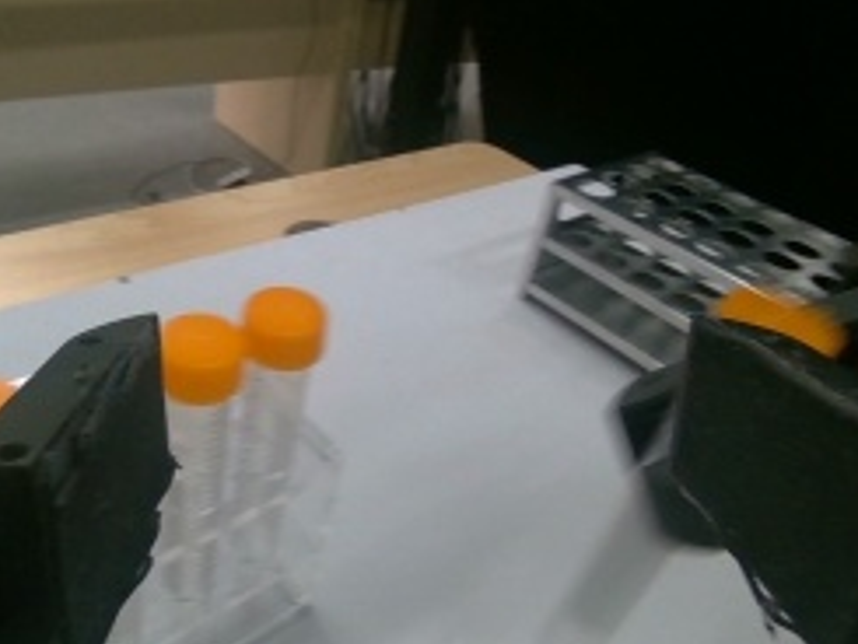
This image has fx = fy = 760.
Operator: Would you mind estimating how wide the orange cap at column 285, row 309 is?
(A) 18 millimeters
(B) 29 millimeters
Robot: A
Operator: How far into the scene is the orange cap at column 285, row 309, counting from the camera?
(A) 115 millimeters
(B) 184 millimeters
(C) 294 millimeters
Robot: B
